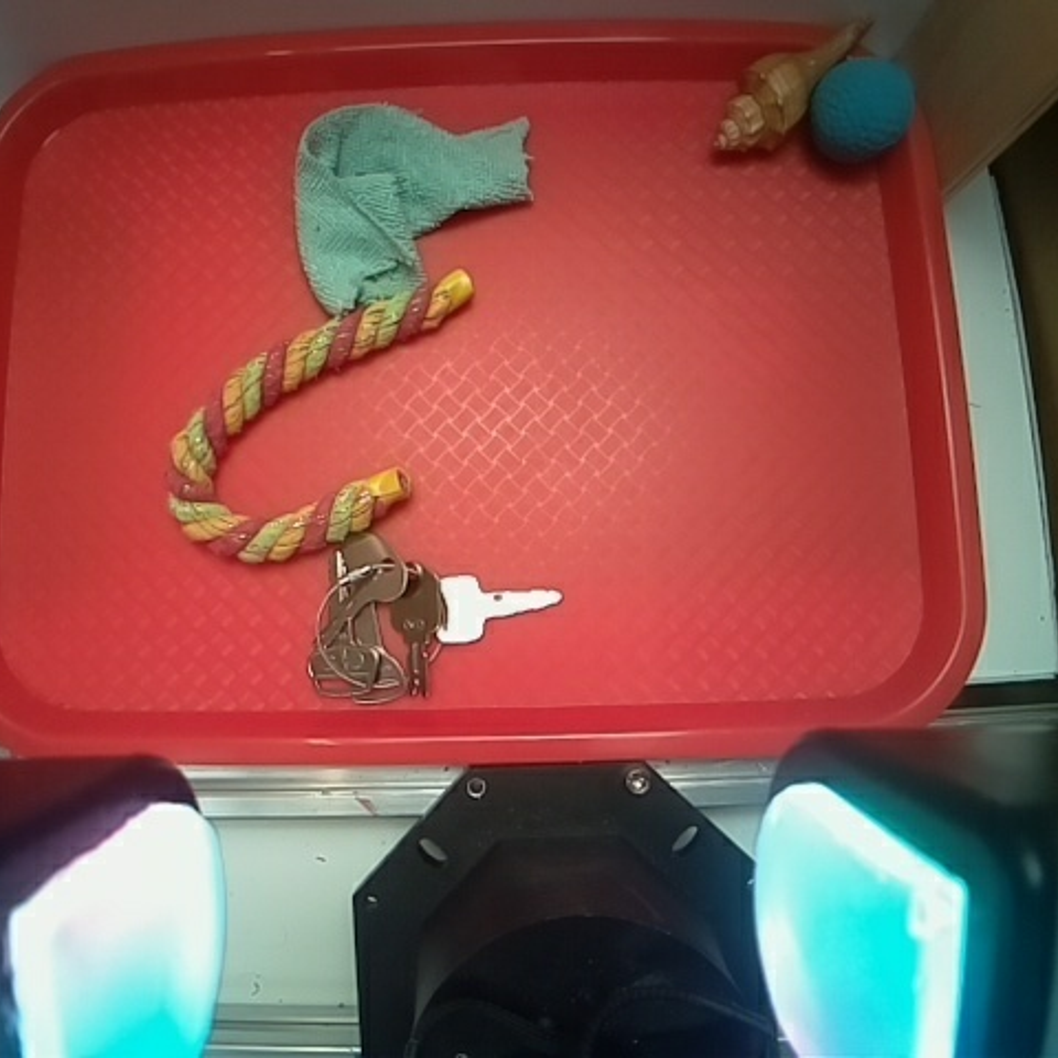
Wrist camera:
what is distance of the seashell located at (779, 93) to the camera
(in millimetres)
271

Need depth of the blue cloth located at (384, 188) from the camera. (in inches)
11.2

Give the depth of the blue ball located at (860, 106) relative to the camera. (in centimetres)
26.5

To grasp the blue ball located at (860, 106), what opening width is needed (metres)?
0.040

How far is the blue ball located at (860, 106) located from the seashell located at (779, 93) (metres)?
0.032

